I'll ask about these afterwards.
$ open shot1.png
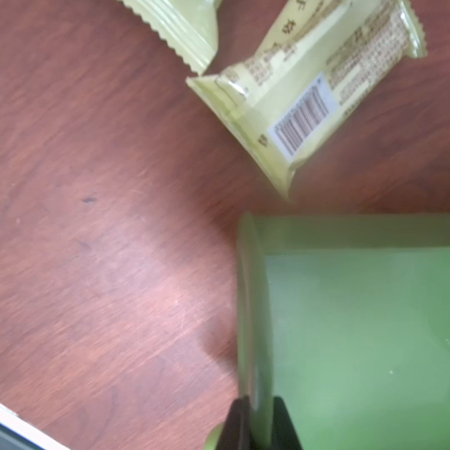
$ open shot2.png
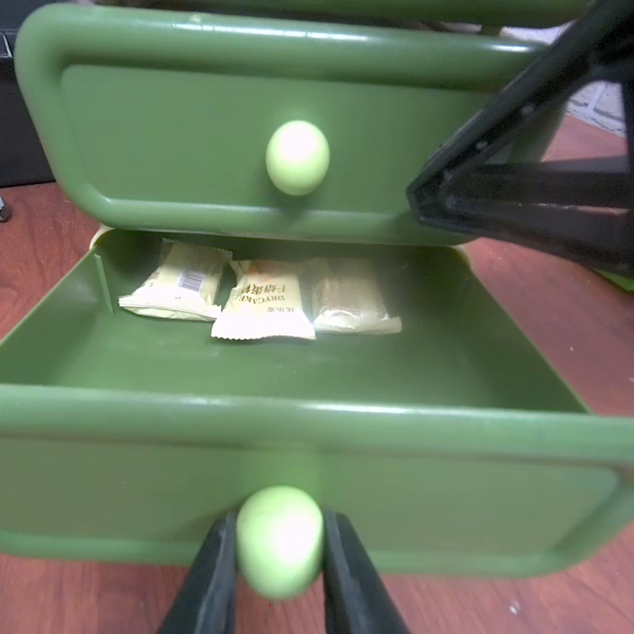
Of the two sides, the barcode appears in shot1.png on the right.
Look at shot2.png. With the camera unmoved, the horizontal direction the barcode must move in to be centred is right.
